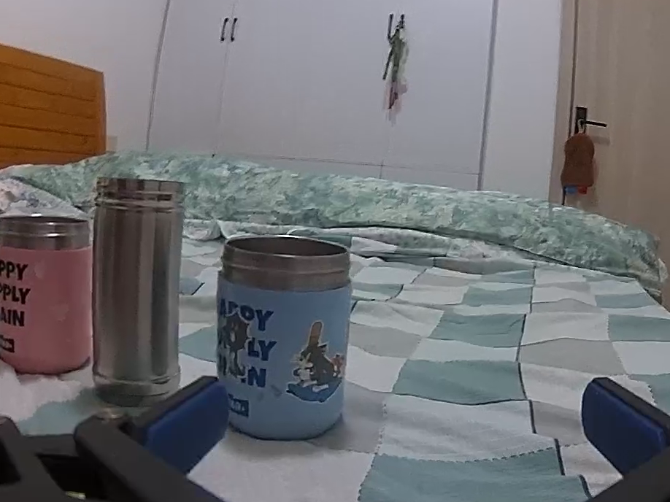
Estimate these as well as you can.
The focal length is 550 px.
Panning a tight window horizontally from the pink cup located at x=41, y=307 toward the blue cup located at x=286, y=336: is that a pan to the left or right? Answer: right
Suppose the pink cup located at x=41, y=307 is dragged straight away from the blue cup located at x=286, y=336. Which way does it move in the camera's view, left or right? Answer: left
